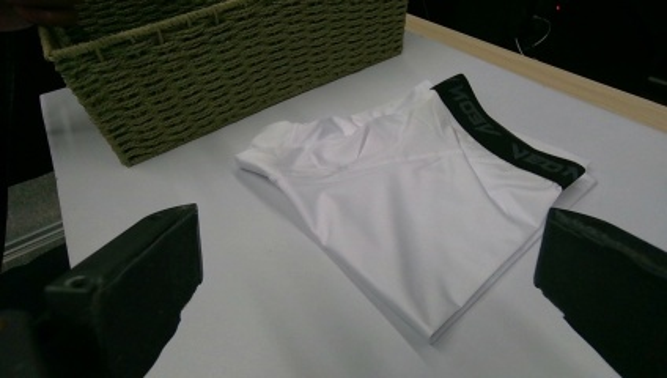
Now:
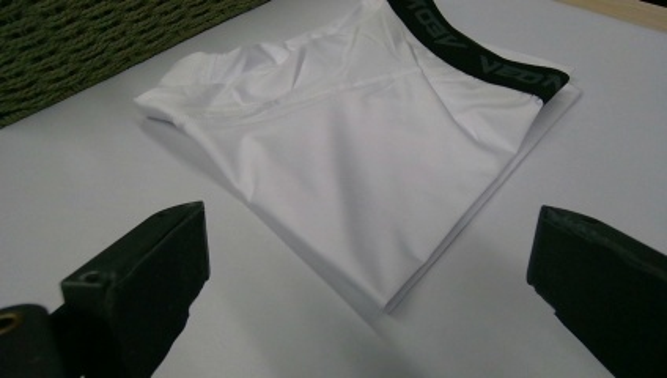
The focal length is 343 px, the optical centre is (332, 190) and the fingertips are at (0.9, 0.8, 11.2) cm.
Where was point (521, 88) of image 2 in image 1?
[545, 175]
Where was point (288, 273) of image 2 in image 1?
[352, 305]
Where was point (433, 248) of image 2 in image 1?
[468, 296]
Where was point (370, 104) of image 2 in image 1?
[421, 176]
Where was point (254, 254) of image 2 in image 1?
[326, 287]
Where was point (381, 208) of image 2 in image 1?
[428, 261]
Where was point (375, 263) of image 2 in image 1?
[422, 303]
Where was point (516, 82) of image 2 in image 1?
[541, 169]
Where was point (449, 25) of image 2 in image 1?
[486, 116]
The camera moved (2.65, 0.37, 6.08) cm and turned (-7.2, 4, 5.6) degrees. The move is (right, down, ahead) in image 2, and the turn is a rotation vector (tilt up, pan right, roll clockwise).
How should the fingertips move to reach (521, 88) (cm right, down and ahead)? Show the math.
Match in image 1: (545, 175)
Lens distortion: small
Corrected for the turn = (545, 175) rotated by (7.2, -4, -5.6) degrees = (512, 114)
Parallax in y = 114 − 88 = 26 px
Pixels from centre = 114 − 190 = -76 px
Depth = (focal length × move down − pixels from centre × move ahead) ÷ parallax = (343 × 0.37 − (-76) × 6.08) ÷ 26 = (126.91 − (-462.08)) ÷ 26 = 588.99 ÷ 26 = 22.7 cm
Right of the camera ≈ 12.7 cm
Down from the camera ≈ -6.8 cm
From the fingertips = (right, down, depth) − fingertips = (12.7, -6.8, 22.7) − (0.9, 0.8, 11.2) = (11.8, -7.6, 11.5) cm
Between the fingers? no
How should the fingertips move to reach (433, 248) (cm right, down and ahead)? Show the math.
Match in image 1: (468, 296)
Lens distortion: small, but the shift is too small to rely on once the turn is undone
Depth by eye ≈ 16.9 cm
Right of the camera = (x − centre x) × depth ÷ focal length = (433 − 332) × 16.9 ÷ 343 = 5.0 cm
Down from the camera = (y − centre y) × depth ÷ focal length = (248 − 190) × 16.9 ÷ 343 = 2.9 cm
From the fingertips = (right, down, depth) − fingertips = (5.0, 2.9, 16.9) − (0.9, 0.8, 11.2) = (4.1, 2.1, 5.7) cm
Between the fingers? no
